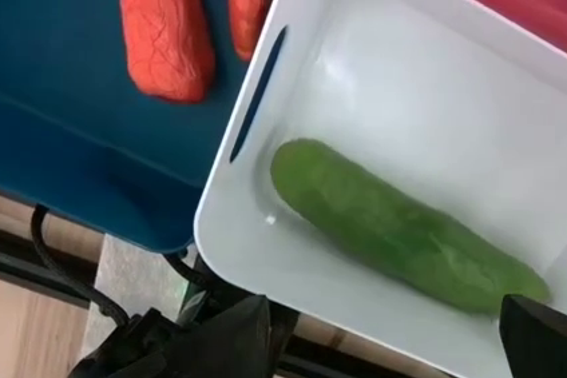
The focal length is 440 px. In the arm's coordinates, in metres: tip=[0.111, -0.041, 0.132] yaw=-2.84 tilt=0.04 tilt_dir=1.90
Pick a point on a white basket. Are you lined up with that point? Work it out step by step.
White basket: at (413, 79)
Spot straight below the gripper: (366, 196)
Offset right in the image ≈ 0.024 m
Offset up in the image ≈ 0.053 m
Image right, in the arm's axes = (cos(yaw), sin(yaw)) = (cos(-2.84), sin(-2.84)) = (-0.955, -0.297)
Image up, in the arm's axes = (-sin(yaw), cos(yaw)) = (0.297, -0.955)
Move = offset right · image right + offset up · image up = 0.024 · (-0.955, -0.297) + 0.053 · (0.297, -0.955) = (-0.007, -0.058) m
New position = tip + move = (0.111, -0.041) + (-0.007, -0.058) = (0.104, -0.099) m
Distance to move = √((-0.007)² + (-0.058)²) = 0.058 m
Lined up (within 0.02 m)? 0.058 ≥ 0.02, so no
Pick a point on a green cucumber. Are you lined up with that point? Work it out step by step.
Green cucumber: at (401, 237)
Spot straight below the gripper: (366, 196)
Offset right in the image ≈ 0.017 m
Offset up in the image ≈ -0.018 m
Image right, in the arm's axes = (cos(yaw), sin(yaw)) = (cos(-2.84), sin(-2.84)) = (-0.955, -0.297)
Image up, in the arm's axes = (-sin(yaw), cos(yaw)) = (0.297, -0.955)
Move = offset right · image right + offset up · image up = 0.017 · (-0.955, -0.297) + (-0.018) · (0.297, -0.955) = (-0.022, 0.012) m
New position = tip + move = (0.111, -0.041) + (-0.022, 0.012) = (0.089, -0.029) m
Distance to move = √((-0.022)² + 0.012²) = 0.025 m
Lined up (within 0.02 m)? 0.025 ≥ 0.02, so no
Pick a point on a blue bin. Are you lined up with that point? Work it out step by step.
Blue bin: at (36, 118)
Spot straight below the gripper: (366, 196)
Offset right in the image ≈ -0.172 m
Offset up in the image ≈ 0.036 m
Image right, in the arm's axes = (cos(yaw), sin(yaw)) = (cos(-2.84), sin(-2.84)) = (-0.955, -0.297)
Image up, in the arm's axes = (-sin(yaw), cos(yaw)) = (0.297, -0.955)
Move = offset right · image right + offset up · image up = -0.172 · (-0.955, -0.297) + 0.036 · (0.297, -0.955) = (0.175, 0.017) m
New position = tip + move = (0.111, -0.041) + (0.175, 0.017) = (0.286, -0.024) m
Distance to move = √(0.175² + 0.017²) = 0.176 m
Lined up (within 0.02 m)? 0.176 ≥ 0.02, so no
